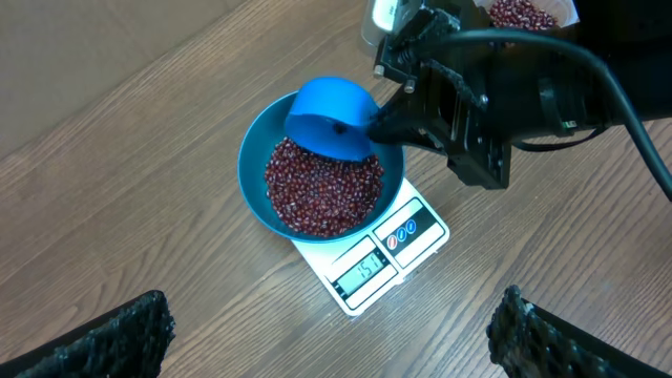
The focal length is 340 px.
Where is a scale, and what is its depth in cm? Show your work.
Position in the image: (362, 264)
Edge pixels: (321, 281), (426, 202)
Size in pixels = √((426 − 321)² + (281 − 202)²) = 131 px
True size ≈ 15.2 cm
Distance from the camera = focal length × true size ÷ size in pixels = 340 × 15.2 ÷ 131 = 39.5 cm
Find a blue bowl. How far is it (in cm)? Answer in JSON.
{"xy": [265, 134], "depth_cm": 37.5}
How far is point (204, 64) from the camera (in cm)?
51.6
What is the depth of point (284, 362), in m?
0.38
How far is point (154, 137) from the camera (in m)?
0.48
